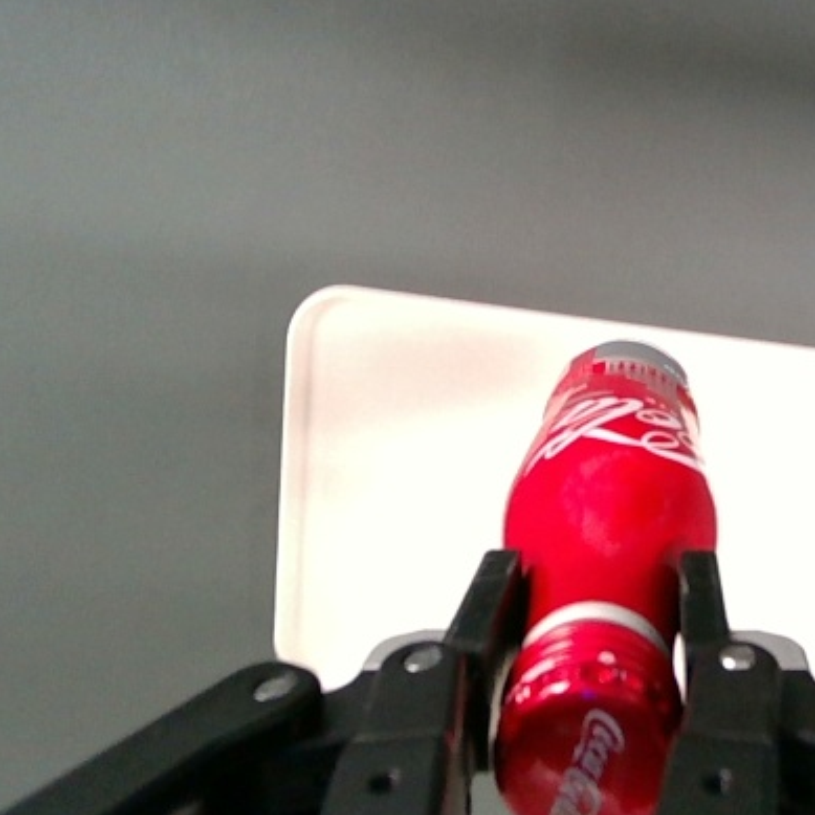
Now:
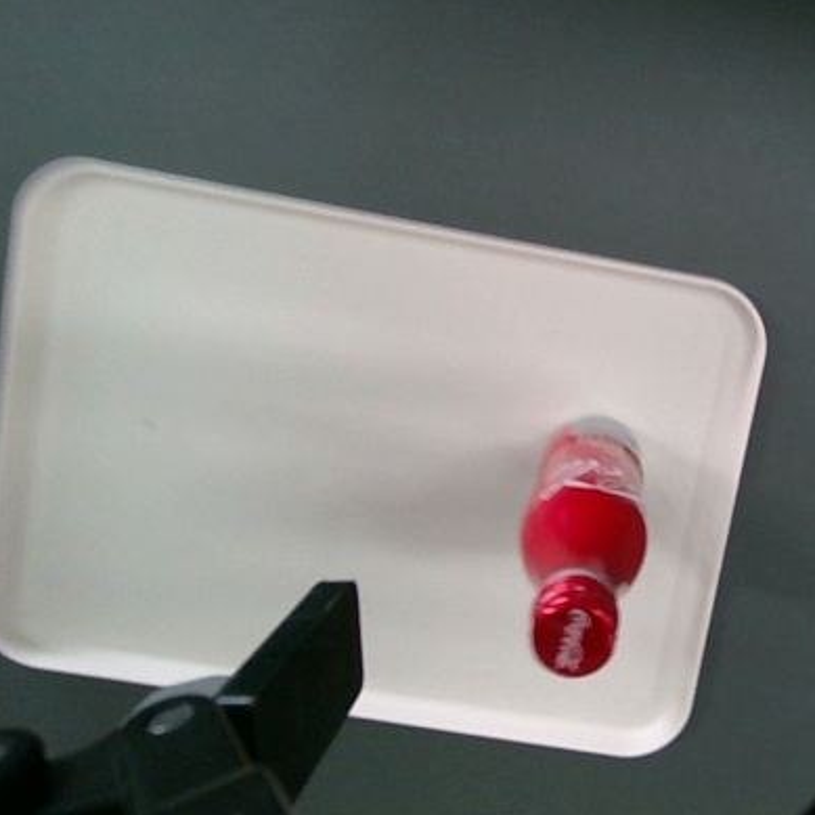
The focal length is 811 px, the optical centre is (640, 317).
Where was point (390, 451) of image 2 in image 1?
hidden
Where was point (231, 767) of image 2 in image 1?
on the gripper
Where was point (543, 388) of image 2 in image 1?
[726, 481]
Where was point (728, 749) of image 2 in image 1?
out of view
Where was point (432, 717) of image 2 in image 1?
hidden
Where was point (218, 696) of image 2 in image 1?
on the gripper
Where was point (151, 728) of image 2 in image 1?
on the gripper
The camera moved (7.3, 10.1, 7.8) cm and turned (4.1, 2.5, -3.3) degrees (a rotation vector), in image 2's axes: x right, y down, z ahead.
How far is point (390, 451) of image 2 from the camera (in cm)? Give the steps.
Match in image 1: hidden, so can't triangulate
Depth by eye ≈ 40.8 cm
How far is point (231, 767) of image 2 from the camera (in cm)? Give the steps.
Match in image 1: it moves with the camera, so can't triangulate
Depth by eye ≈ 9.6 cm
